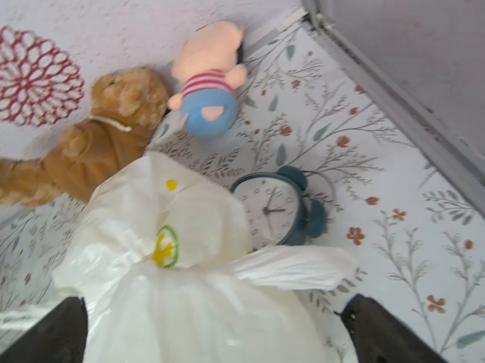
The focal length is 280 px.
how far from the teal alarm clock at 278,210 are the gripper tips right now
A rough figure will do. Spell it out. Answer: twenty centimetres
